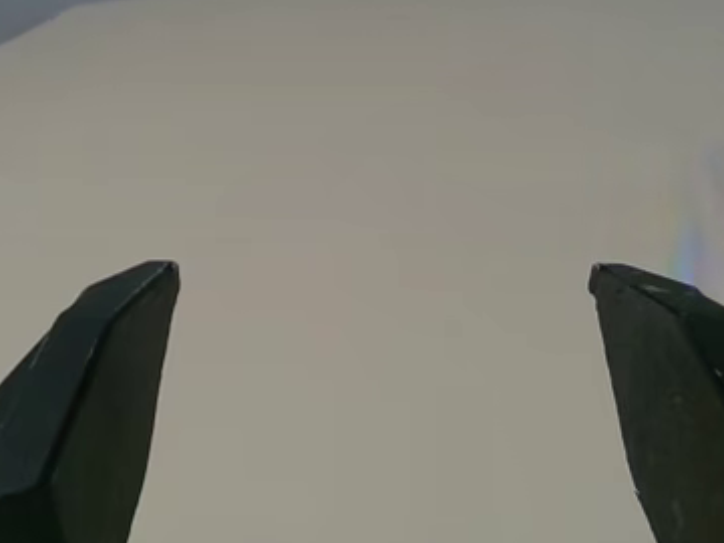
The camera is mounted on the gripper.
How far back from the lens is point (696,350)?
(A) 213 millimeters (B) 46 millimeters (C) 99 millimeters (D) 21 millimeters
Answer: C
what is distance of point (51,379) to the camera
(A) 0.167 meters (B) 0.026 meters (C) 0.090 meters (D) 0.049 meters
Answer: C
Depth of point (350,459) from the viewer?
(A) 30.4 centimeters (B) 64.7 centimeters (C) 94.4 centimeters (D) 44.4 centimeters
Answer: A
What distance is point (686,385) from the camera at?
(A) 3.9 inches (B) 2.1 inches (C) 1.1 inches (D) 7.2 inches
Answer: A
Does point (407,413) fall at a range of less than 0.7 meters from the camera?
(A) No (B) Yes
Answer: B
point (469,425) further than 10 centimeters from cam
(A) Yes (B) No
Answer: A
